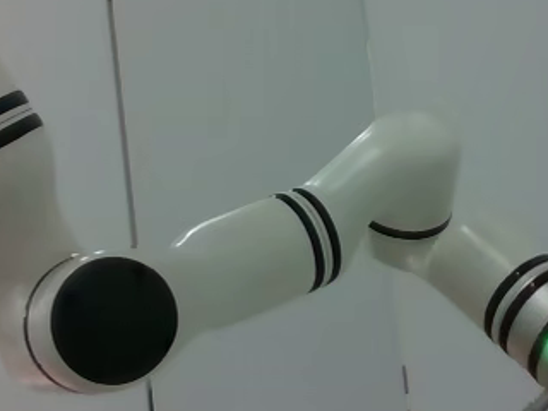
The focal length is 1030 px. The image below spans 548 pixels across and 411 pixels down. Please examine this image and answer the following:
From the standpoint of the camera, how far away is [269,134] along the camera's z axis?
1608 millimetres

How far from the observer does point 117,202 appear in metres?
1.630

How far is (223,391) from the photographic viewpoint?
1.574 m

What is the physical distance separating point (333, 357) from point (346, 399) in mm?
67

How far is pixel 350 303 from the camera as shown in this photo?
1.565 m

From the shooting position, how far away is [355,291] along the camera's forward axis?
1.566 meters

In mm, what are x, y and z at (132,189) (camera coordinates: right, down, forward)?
(-219, -25, 1627)

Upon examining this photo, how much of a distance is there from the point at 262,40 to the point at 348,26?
0.135m

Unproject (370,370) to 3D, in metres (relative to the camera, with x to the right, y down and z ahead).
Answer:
(0.146, 0.249, 1.553)

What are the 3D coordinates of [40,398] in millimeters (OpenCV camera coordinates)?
(-348, 288, 1572)

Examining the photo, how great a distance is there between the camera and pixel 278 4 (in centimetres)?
161.1

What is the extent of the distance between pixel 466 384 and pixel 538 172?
32.9 centimetres

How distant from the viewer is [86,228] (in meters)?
1.627

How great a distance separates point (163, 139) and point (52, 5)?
0.273 m

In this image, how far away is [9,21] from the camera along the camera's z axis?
5.428 ft

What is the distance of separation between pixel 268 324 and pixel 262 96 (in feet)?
1.156

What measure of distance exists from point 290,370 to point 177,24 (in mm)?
565

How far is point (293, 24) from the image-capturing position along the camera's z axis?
1607 mm
